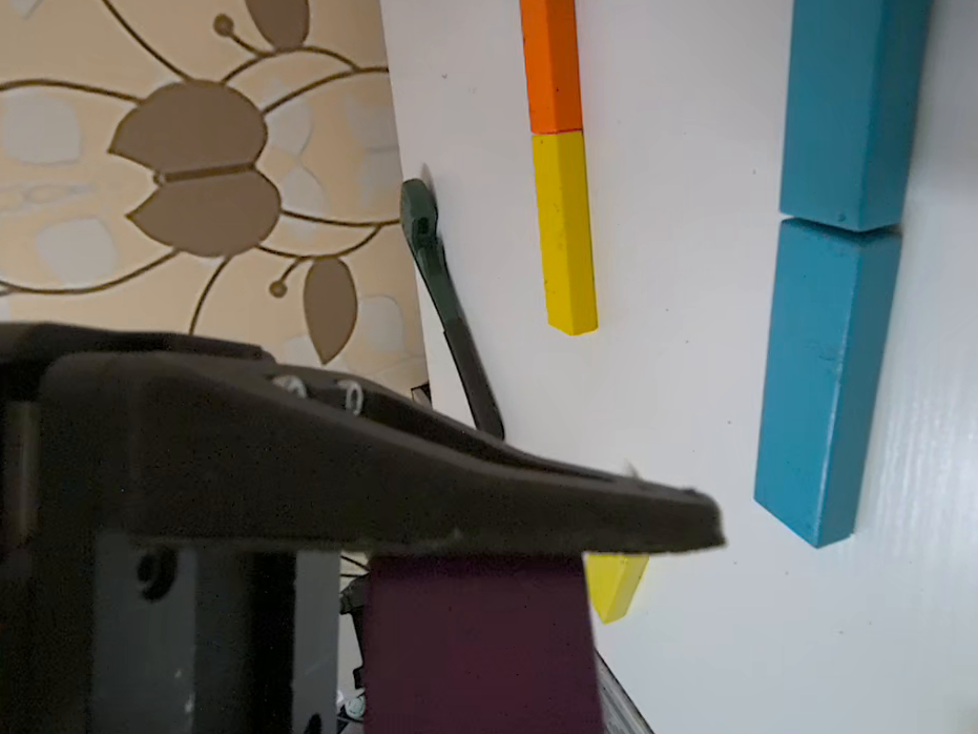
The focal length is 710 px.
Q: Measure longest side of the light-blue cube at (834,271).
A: Roughly 85 millimetres.
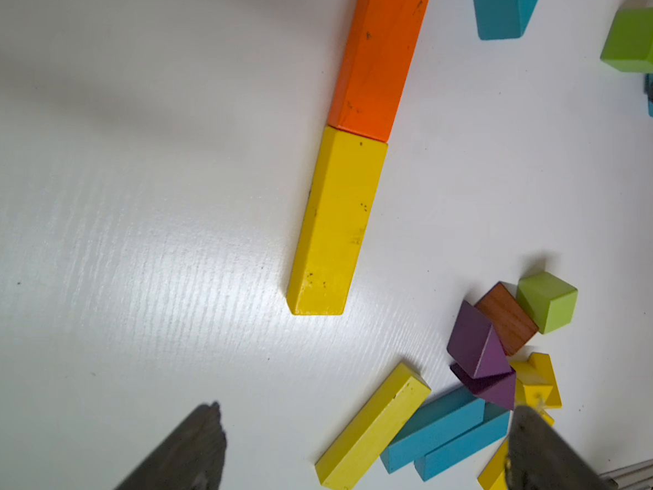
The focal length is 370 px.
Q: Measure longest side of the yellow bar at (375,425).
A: Roughly 90 millimetres.
